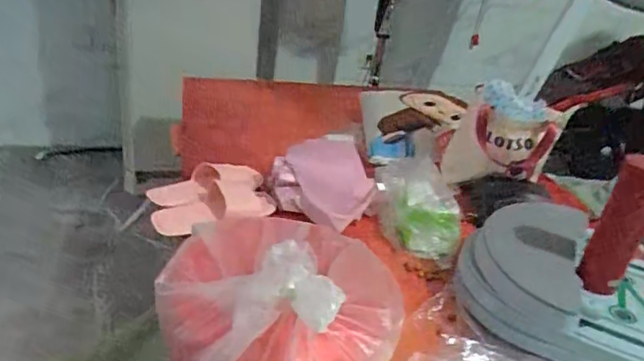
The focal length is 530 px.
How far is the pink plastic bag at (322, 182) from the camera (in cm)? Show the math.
Edges: (269, 184), (375, 184)
True span ≈ 21.6 cm
Apparent span = 375 - 269 = 106 px
Distance from the camera = focal length * true span / apparent span = 530 * 21.6 / 106 = 108.0 cm
